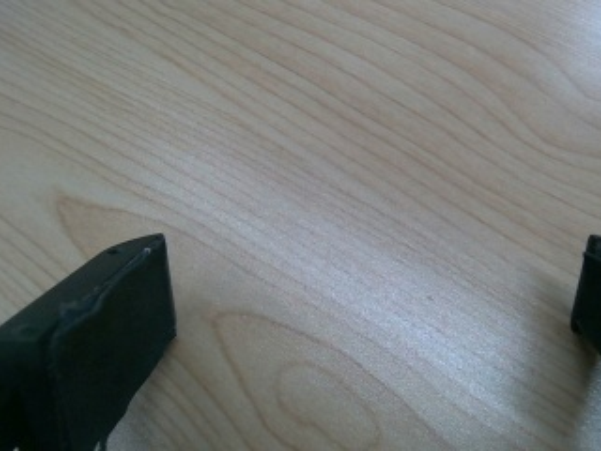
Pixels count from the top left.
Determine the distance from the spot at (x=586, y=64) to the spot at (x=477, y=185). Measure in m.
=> Best guess: 0.064 meters.
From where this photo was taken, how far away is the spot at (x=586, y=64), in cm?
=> Its depth is about 12.7 centimeters.
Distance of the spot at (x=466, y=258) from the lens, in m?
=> Its depth is about 0.102 meters.
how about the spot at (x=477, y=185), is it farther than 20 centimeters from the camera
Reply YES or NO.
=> NO
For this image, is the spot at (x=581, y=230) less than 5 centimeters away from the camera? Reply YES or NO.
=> NO
